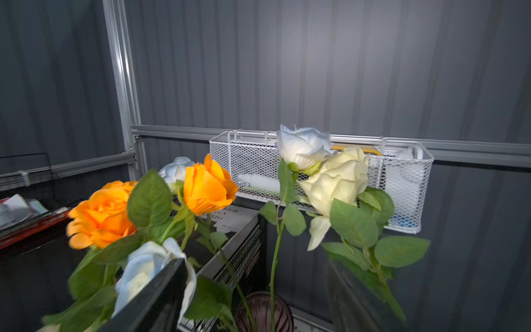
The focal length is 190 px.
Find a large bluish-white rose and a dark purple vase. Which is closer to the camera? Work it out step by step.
Large bluish-white rose: at (303, 144), depth ≈ 22.0 cm
Dark purple vase: at (259, 299), depth ≈ 32.6 cm
Depths: 22.0 < 32.6
Closer: large bluish-white rose
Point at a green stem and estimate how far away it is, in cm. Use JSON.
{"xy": [251, 319], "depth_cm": 30.3}
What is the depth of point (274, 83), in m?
0.431
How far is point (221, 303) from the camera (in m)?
0.213
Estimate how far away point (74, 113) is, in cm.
52.7
